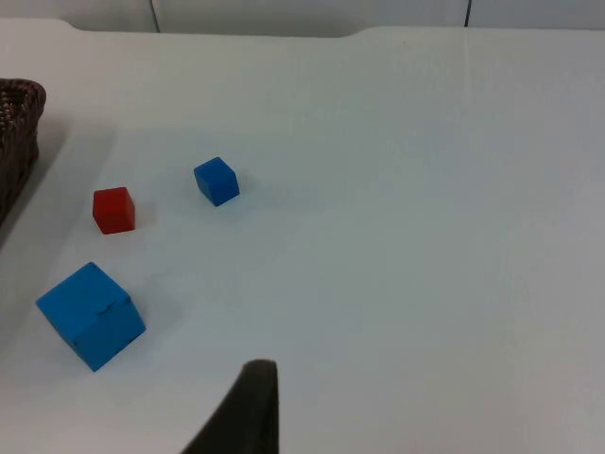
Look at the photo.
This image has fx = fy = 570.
Identify the one closer to the camera: pixel column 481, row 432 or the basket seen at column 17, row 124. Pixel column 481, row 432.
Which one is more distant from the lens: pixel column 305, row 237 or pixel column 60, row 54? Looks like pixel column 60, row 54.
Please compute the straight-line distance between the basket seen at column 17, row 124 and pixel column 249, row 87. The distance is about 25.4 centimetres.
What margin of depth does pixel column 249, row 87 have over pixel column 415, row 310? Around 20.9 centimetres deeper.
Find the distance between pixel column 74, row 207 and the camera. Maybe 55.1 centimetres.
